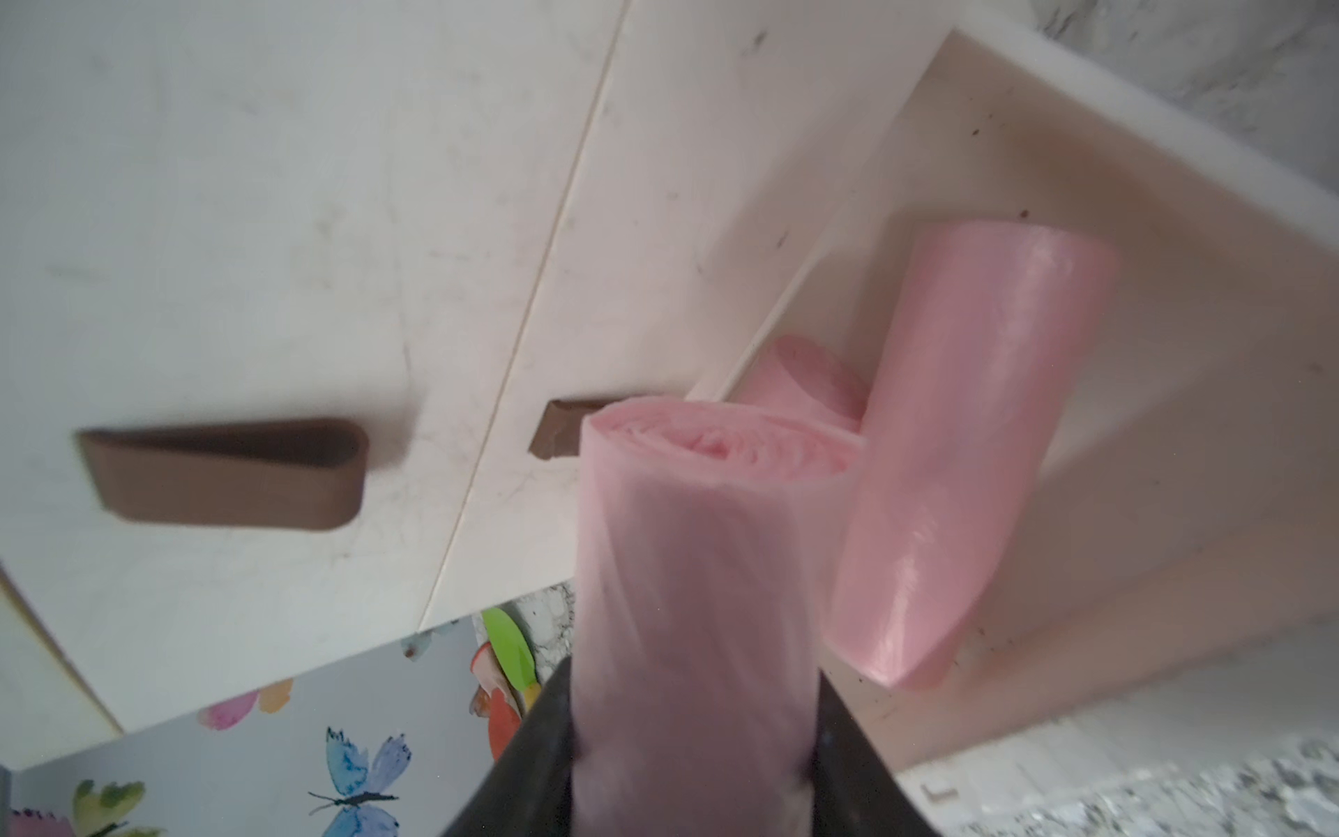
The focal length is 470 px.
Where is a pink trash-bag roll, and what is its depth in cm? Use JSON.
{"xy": [1006, 289], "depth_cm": 12.1}
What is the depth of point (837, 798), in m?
0.065
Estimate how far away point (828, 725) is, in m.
0.073
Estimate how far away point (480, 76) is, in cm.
6.6
